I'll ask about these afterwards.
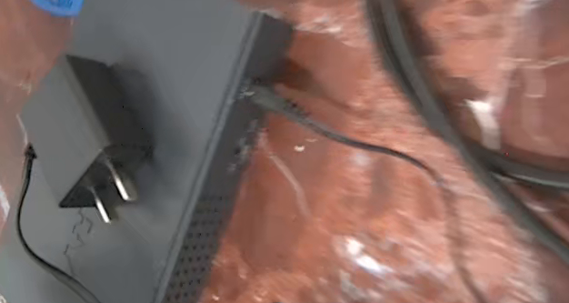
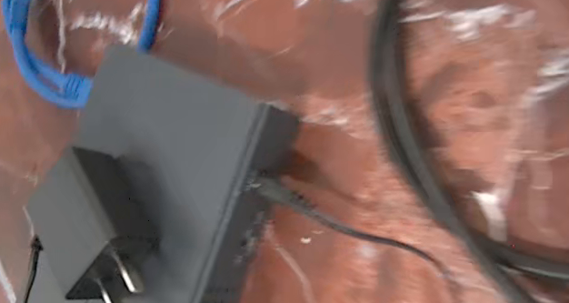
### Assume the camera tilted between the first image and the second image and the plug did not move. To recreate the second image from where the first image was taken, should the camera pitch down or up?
Up.

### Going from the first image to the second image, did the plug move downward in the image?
Yes.

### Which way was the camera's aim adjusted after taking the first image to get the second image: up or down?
Up.

